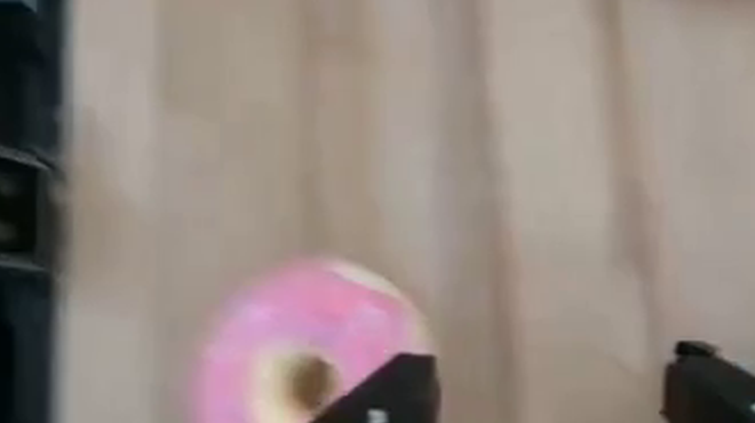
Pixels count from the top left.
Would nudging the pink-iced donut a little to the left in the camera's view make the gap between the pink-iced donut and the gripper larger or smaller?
larger
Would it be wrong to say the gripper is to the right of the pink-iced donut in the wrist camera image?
no
